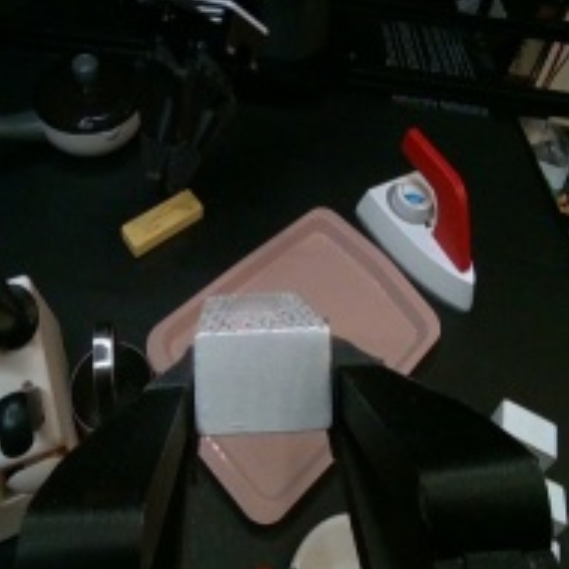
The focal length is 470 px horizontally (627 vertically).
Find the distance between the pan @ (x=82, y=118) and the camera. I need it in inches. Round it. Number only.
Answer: 19
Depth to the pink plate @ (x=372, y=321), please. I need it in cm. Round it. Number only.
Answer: 42
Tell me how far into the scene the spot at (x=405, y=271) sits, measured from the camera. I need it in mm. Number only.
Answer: 458
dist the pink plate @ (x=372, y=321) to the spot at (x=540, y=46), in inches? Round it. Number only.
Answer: 21
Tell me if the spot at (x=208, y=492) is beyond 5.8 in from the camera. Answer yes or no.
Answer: yes
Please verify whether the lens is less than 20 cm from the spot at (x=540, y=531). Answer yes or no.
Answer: yes
